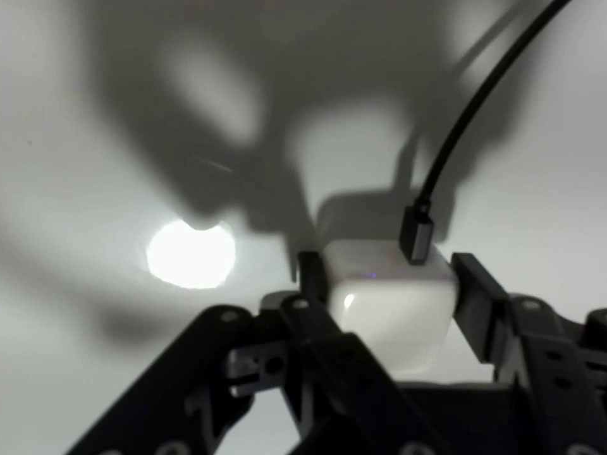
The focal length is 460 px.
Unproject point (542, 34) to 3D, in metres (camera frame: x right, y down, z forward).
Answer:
(0.075, -0.061, 0.146)

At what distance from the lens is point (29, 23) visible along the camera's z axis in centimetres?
11.6

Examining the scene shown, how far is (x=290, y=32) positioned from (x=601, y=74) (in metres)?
0.109

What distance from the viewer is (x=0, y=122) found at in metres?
0.126

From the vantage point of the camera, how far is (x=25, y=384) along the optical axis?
0.557 feet

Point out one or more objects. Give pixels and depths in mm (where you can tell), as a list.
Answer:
- white adapter block [387, 316]: 148 mm
- black plug [416, 235]: 149 mm
- cable [478, 95]

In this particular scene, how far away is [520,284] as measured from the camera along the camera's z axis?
0.659ft

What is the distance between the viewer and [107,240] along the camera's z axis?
0.489ft

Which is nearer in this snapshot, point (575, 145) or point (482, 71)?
point (482, 71)

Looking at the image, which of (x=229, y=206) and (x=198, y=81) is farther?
(x=229, y=206)

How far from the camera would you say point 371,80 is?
14.2 cm

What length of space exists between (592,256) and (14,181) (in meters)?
0.222

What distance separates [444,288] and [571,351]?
50mm

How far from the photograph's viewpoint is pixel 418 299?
0.479ft

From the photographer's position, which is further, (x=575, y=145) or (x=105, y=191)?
(x=575, y=145)

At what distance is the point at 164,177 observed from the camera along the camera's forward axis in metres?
0.142

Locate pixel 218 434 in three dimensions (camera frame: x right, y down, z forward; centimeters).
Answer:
(-2.0, 4.8, 10.7)

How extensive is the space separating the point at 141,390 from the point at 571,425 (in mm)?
76
